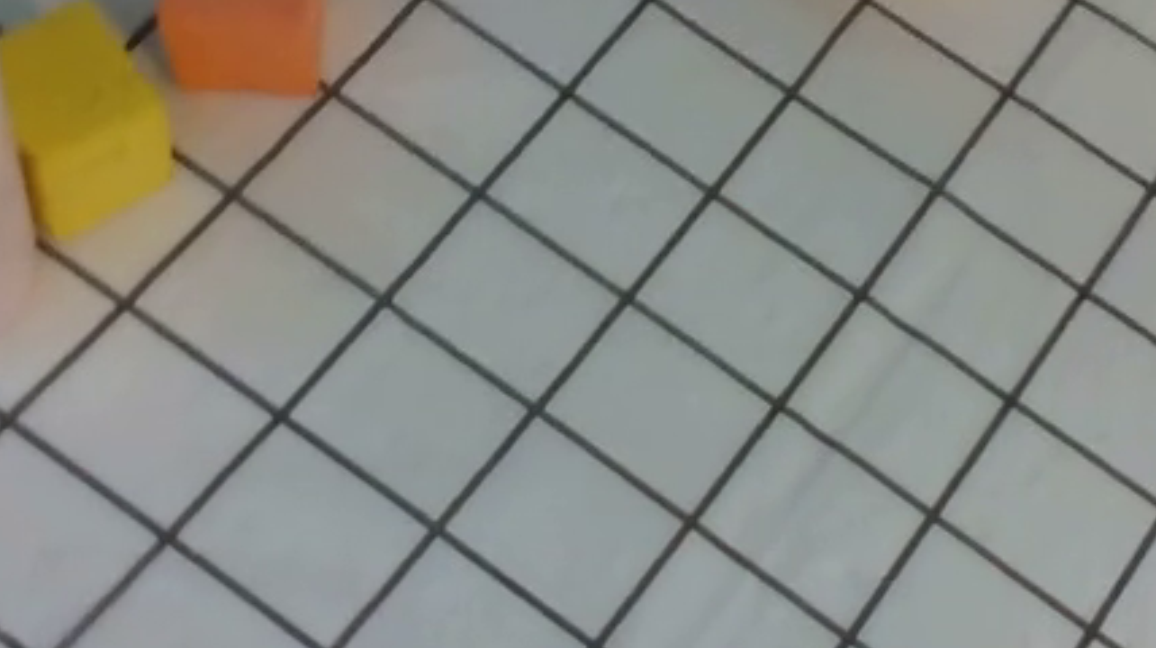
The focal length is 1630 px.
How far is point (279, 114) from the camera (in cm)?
43.5
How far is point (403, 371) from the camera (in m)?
0.418
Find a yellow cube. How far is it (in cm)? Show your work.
Location: (87, 114)
Endpoints: (59, 10), (113, 211)
Apparent size = √((113 − 59)² + (211 − 10)²) = 208 px
Physical size ≈ 5.0 cm
Depth = focal length × physical size ÷ apparent size = 1630 × 5.0 ÷ 208 = 39.2 cm
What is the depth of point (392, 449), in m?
0.411
